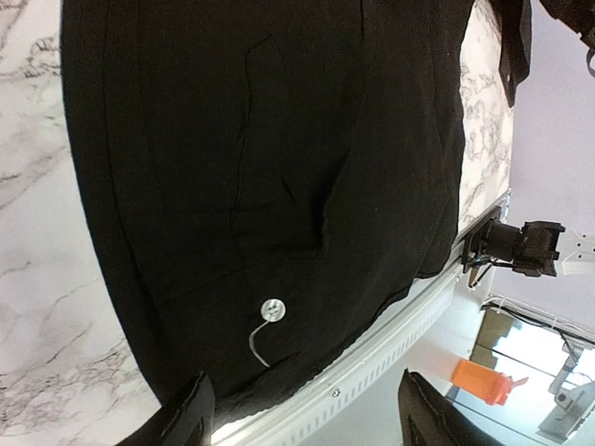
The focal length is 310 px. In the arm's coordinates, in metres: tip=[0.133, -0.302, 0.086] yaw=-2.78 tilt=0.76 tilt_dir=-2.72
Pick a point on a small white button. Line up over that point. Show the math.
Small white button: at (273, 308)
Spot straight below the gripper: (201, 300)
Offset right in the image ≈ 0.042 m
Offset up in the image ≈ -0.025 m
Image right, in the arm's axes = (cos(yaw), sin(yaw)) = (cos(-2.78), sin(-2.78)) = (-0.935, -0.354)
Image up, in the arm's axes = (-sin(yaw), cos(yaw)) = (0.354, -0.935)
Move = offset right × image right + offset up × image up = 0.042 × (-0.935, -0.354) + (-0.025) × (0.354, -0.935) = (-0.048, 0.009) m
Target = tip + move = (0.133, -0.302) + (-0.048, 0.009) = (0.085, -0.293) m
Length of the move = √((-0.048)² + 0.009²) = 0.049 m
Already lined up (within 0.02 m)? 0.049 ≥ 0.02, so no
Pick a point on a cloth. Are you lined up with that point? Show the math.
Cloth: at (267, 148)
Spot straight below the gripper: (201, 300)
Offset right in the image ≈ 0.046 m
Offset up in the image ≈ 0.065 m
Image right, in the arm's axes = (cos(yaw), sin(yaw)) = (cos(-2.78), sin(-2.78)) = (-0.935, -0.354)
Image up, in the arm's axes = (-sin(yaw), cos(yaw)) = (0.354, -0.935)
Move = offset right × image right + offset up × image up = 0.046 × (-0.935, -0.354) + 0.065 × (0.354, -0.935) = (-0.020, -0.077) m
Target = tip + move = (0.133, -0.302) + (-0.020, -0.077) = (0.113, -0.379) m
Length of the move = √((-0.020)² + (-0.077)²) = 0.080 m
Lined up (within 0.02 m)? 0.080 ≥ 0.02, so no
